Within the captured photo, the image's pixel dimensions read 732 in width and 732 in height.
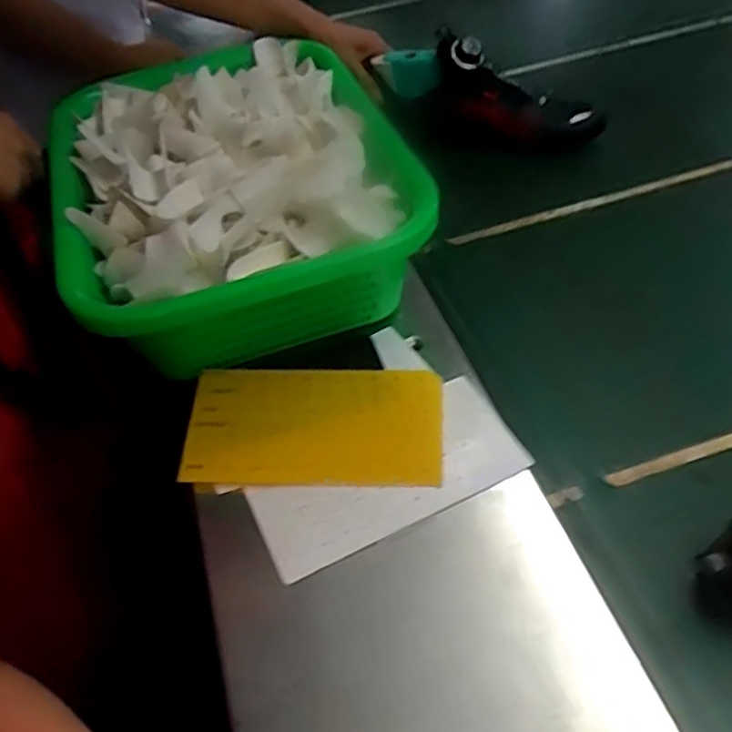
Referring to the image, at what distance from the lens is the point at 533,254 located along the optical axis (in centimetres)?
68.7

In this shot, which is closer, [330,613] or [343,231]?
[330,613]

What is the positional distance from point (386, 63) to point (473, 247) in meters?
0.295

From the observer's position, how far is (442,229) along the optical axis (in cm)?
80.6

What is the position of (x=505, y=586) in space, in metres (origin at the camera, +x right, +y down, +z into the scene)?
(0.089, 0.140, 0.437)

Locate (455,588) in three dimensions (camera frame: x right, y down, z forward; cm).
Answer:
(5.7, 14.2, 44.0)

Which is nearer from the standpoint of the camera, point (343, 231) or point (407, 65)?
point (343, 231)

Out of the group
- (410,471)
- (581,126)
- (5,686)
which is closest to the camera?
(5,686)

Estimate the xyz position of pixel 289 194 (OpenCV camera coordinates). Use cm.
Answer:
(-6.2, -14.1, 56.6)

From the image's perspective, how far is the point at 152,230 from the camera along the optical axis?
0.518 meters

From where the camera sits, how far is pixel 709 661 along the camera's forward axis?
0.437 metres

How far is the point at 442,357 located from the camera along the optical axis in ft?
1.942

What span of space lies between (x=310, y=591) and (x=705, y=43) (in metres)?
0.896

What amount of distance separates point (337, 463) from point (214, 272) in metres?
0.172

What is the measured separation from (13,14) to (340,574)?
28.96 inches

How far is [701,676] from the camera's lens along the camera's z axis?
1.422 feet

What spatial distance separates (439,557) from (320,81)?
0.486m

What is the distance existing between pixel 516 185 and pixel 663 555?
0.469 meters

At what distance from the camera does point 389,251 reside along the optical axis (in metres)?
0.507

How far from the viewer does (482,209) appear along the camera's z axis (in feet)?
2.648

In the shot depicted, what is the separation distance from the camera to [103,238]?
0.546 meters

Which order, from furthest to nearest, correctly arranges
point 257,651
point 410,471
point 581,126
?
point 581,126 → point 410,471 → point 257,651

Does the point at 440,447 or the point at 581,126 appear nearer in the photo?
the point at 440,447
